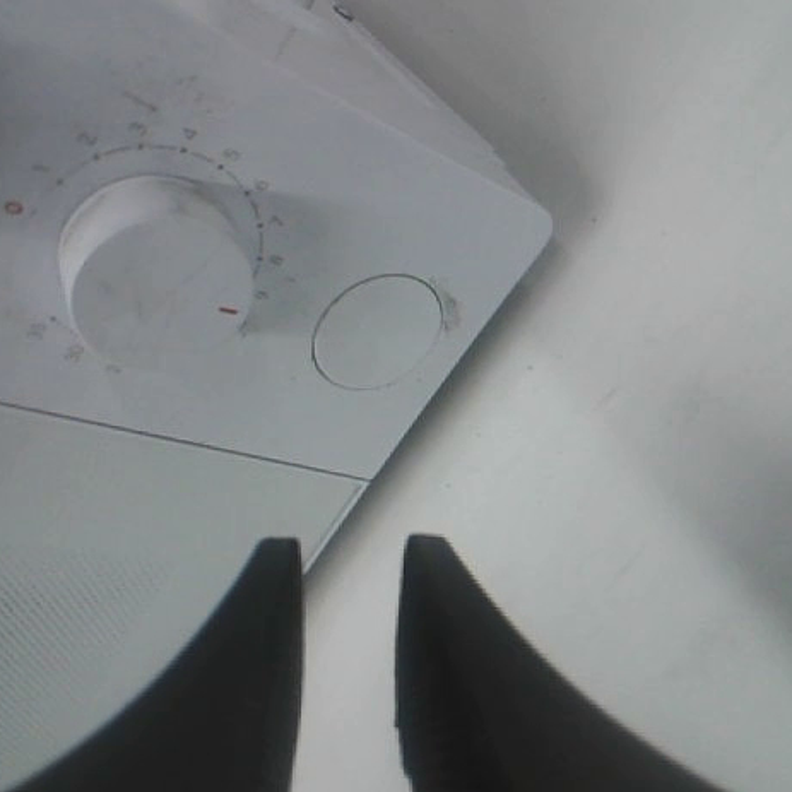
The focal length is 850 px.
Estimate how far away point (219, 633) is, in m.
0.09
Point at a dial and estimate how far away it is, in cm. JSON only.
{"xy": [159, 276], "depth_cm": 17.0}
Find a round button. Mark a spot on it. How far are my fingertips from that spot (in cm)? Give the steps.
Where the fingertips would meet: pixel (345, 599), depth ≈ 12.0 cm
Round button: pixel (380, 332), depth ≈ 21.9 cm
Forward = object depth − fingertip depth = 21.9 − 12.0 = 9.9 cm
Right of the fingertips ≈ 0.9 cm
Down from the fingertips ≈ -4.3 cm
Distance = √(forward² + right² + down²) = √(9.9² + 0.9² + (-4.3)²) = 10.8 cm
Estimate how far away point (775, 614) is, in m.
0.17
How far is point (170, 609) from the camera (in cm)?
26.2
